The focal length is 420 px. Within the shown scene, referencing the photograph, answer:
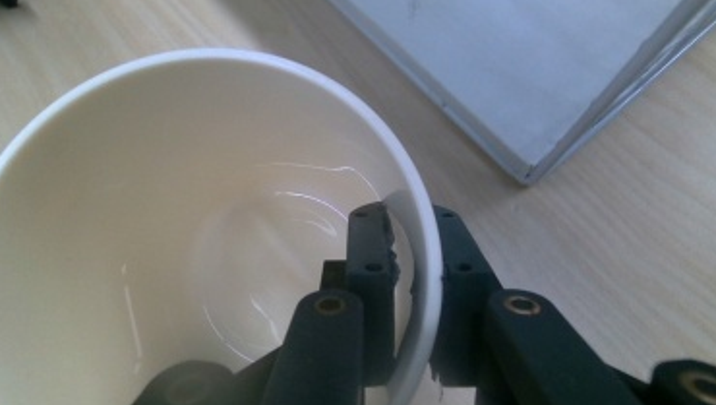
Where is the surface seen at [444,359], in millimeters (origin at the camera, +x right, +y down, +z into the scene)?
(16, 30, 79)

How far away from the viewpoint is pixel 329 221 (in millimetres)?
172

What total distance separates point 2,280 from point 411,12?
188mm

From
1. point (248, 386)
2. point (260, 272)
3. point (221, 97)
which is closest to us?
point (248, 386)

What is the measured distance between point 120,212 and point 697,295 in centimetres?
22.3

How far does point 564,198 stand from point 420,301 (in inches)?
5.29

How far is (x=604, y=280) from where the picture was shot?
0.173 m

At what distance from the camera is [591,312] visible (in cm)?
16.9

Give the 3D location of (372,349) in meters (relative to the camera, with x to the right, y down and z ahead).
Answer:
(0.003, 0.027, 0.077)

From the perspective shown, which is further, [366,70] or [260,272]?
[366,70]

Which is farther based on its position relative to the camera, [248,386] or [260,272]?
[260,272]

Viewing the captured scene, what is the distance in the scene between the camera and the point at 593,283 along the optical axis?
173mm

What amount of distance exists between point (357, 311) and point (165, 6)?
0.750ft

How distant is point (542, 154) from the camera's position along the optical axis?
177mm

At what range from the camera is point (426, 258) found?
0.083 metres

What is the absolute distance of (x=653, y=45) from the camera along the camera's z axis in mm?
102

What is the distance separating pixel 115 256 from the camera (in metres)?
0.139

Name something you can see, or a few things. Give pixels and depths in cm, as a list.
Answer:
- mug (177, 262): 16.5 cm
